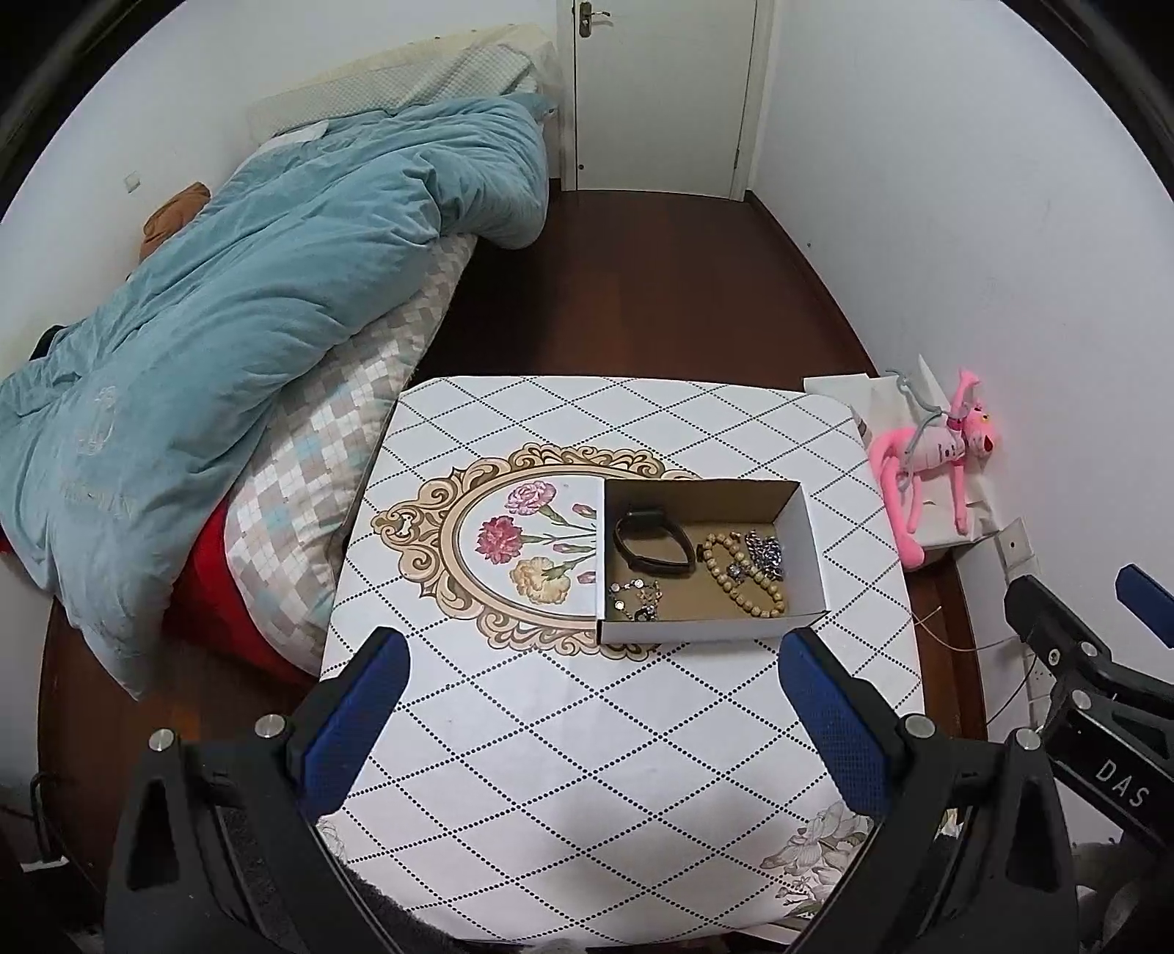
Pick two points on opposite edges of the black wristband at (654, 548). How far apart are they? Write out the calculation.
Real span ≈ 5.9 cm
Edge pixels: (654, 508), (654, 575)
Span in pixels = 575 - 508 = 67 px
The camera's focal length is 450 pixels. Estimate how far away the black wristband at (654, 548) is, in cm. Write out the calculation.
Depth = focal length * real span / span in pixels = 450 * 5.9 / 67 = 39.6 cm
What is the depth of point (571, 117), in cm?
150.7
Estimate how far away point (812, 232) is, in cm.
132.0
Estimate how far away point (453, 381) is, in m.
0.518
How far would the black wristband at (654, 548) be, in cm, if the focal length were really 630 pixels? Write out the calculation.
Depth = focal length * real span / span in pixels = 630 * 5.9 / 67 = 55.5 cm
